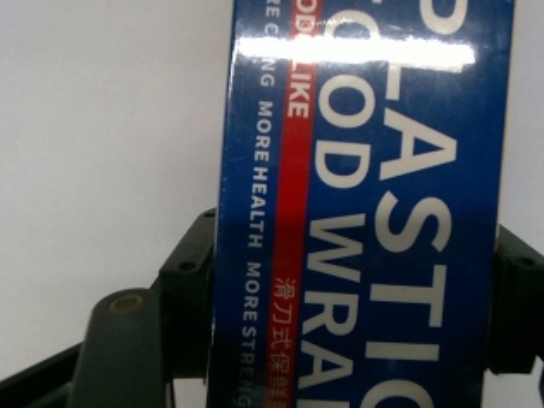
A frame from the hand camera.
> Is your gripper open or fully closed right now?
It's open, with its two jaws spread well apart.
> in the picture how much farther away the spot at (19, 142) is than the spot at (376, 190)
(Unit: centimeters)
It's 6.4 cm deeper.
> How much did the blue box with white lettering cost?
I can't tell its cost from this view, as no price is visible.
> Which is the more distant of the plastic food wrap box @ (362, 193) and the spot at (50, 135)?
The spot at (50, 135) sits farther back.
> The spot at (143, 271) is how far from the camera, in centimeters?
12.6 cm from the camera.
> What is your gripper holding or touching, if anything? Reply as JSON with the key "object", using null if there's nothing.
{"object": "plastic food wrap box"}
